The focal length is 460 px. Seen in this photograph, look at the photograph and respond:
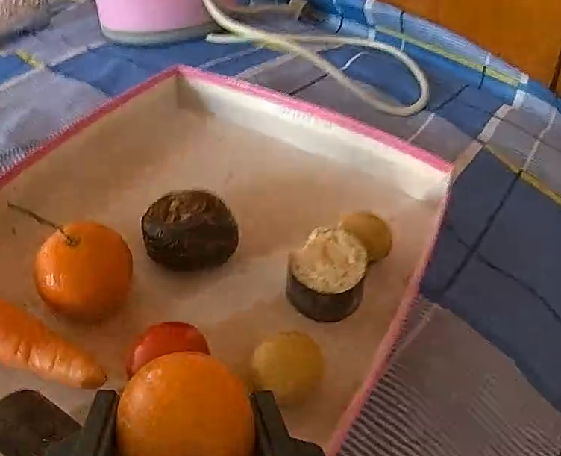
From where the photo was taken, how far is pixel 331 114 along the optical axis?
26.2 centimetres

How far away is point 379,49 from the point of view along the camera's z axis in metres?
0.42

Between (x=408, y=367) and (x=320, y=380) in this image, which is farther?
(x=408, y=367)

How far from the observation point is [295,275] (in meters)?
0.18

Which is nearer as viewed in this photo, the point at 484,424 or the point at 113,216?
the point at 484,424

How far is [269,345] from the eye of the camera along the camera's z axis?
0.16 m

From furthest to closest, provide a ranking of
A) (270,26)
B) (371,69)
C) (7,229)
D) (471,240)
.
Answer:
1. (270,26)
2. (371,69)
3. (471,240)
4. (7,229)

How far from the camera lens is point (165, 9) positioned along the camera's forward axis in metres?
0.38

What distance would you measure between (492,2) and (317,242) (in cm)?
36.0

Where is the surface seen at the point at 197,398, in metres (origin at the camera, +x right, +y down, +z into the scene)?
(-0.017, 0.037, 0.094)

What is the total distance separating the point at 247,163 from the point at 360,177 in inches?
2.57

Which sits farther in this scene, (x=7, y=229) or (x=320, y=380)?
(x=7, y=229)

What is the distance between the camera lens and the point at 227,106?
28.6 cm

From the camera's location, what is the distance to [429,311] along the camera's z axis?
8.08 inches

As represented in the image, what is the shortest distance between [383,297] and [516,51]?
0.34m

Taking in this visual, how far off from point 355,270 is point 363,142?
10.0cm

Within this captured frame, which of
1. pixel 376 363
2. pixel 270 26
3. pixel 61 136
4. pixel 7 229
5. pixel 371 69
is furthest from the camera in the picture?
pixel 270 26

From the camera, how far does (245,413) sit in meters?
0.10

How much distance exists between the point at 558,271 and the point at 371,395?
15.5 centimetres

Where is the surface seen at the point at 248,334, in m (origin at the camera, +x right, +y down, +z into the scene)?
(-0.013, 0.043, 0.182)

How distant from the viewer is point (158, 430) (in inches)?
3.49

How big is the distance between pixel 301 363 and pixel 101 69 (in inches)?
12.54

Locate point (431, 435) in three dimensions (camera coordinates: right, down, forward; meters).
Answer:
(0.063, 0.078, 0.160)
